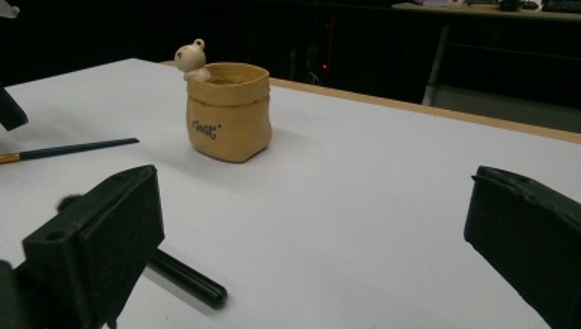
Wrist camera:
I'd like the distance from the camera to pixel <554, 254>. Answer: 6.8 centimetres
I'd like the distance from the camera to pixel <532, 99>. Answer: 141.5 centimetres
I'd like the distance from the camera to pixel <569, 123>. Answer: 131.7 centimetres
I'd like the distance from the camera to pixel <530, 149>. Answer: 34.1 centimetres
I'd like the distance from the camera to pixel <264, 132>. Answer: 31.5 centimetres
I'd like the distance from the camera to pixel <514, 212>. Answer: 7.7 centimetres
